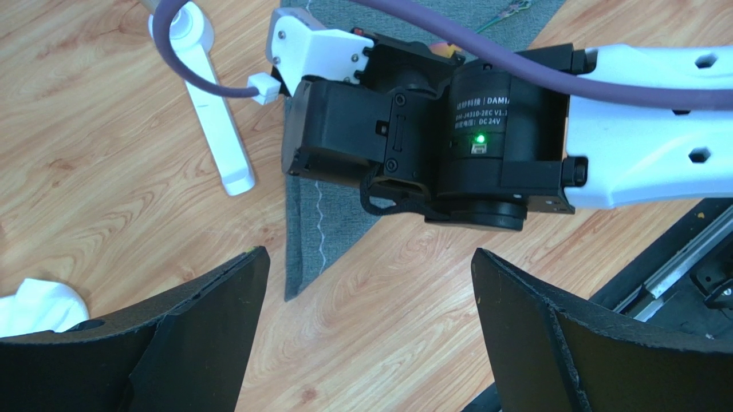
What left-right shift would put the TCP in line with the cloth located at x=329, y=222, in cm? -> left by 4.5 cm
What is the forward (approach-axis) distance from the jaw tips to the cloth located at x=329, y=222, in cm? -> about 15.9 cm
